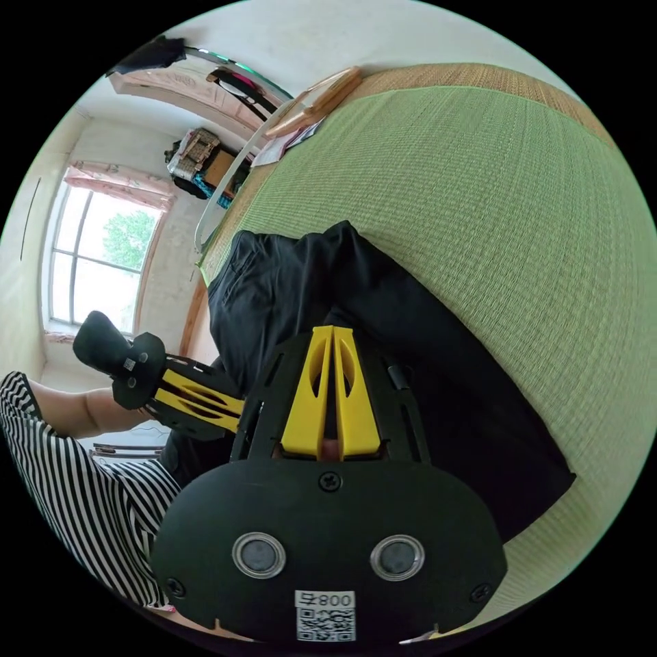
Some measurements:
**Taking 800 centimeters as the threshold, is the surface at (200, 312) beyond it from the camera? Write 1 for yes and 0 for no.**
0

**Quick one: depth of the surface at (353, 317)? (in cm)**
28.0

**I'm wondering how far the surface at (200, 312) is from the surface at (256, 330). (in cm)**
434.2

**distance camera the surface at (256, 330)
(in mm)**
395

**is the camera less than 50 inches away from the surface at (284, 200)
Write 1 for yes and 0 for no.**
1

